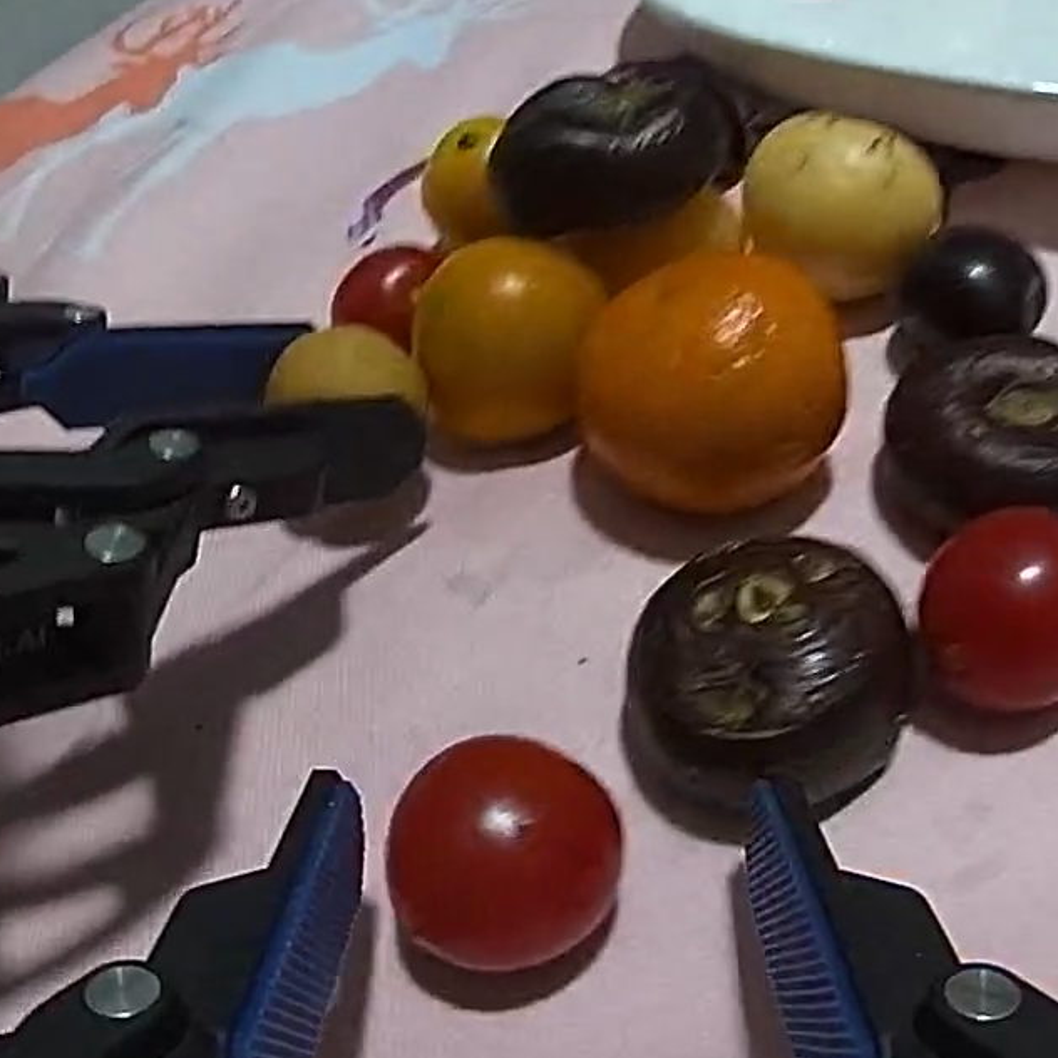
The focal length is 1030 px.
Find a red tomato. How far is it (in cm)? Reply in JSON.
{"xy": [503, 854], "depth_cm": 11.8}
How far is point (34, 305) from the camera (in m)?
0.165
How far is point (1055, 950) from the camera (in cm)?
11.7
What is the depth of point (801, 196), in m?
0.193
